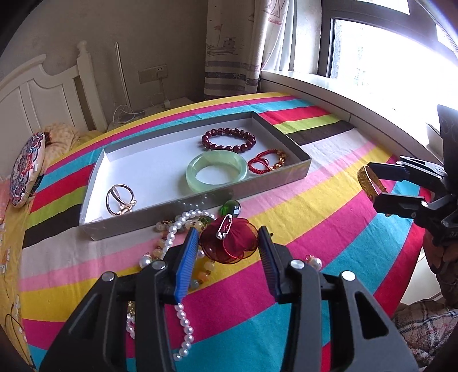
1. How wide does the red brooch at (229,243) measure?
4.0 centimetres
